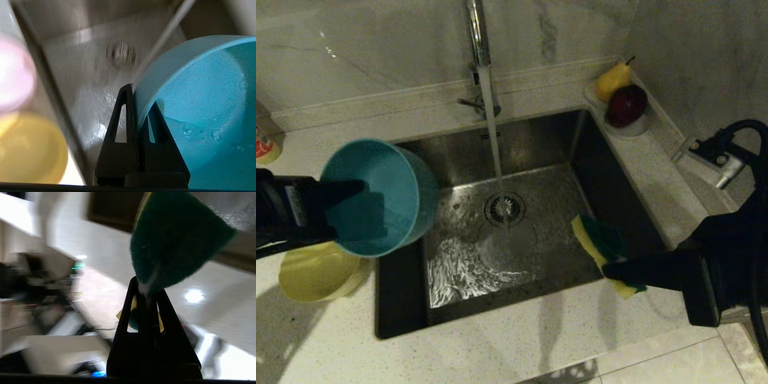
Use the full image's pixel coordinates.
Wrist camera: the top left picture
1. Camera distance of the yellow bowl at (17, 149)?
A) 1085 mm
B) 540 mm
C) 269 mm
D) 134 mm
C
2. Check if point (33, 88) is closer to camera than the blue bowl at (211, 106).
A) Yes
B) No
B
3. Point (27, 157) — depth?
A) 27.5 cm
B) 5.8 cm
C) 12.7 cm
A
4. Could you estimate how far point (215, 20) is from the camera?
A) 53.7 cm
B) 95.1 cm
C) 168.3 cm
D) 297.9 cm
A
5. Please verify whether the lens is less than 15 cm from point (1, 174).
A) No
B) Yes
A
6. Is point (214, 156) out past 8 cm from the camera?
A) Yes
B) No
A
